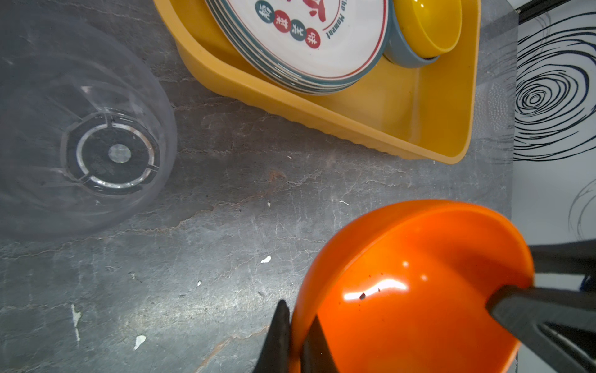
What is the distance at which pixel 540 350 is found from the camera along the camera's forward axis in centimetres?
9.0

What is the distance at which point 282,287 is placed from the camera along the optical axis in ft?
0.740

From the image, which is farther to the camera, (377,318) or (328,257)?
(377,318)

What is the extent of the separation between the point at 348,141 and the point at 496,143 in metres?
0.435

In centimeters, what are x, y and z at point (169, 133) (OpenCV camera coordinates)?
(-10.7, -4.4, 17.6)

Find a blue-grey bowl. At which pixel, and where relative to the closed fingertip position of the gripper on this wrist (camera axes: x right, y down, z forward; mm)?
(403, 54), offset (132, -205, 159)

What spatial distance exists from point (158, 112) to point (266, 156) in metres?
0.098

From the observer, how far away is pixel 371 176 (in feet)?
0.940

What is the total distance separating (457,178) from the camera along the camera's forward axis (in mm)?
392

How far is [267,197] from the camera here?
21.7 cm

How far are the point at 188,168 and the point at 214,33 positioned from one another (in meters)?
0.115

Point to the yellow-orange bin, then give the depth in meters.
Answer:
(322,116), 0.161 meters

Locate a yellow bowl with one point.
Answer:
(425, 25)

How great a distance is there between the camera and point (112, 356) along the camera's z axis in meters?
0.160

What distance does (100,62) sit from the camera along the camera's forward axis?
0.155 meters

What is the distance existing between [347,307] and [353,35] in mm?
243

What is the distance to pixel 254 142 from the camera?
21.0 cm

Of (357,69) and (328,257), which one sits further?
(357,69)

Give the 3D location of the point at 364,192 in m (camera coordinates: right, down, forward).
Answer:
(0.092, 0.003, 0.281)

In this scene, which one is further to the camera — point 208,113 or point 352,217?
point 352,217
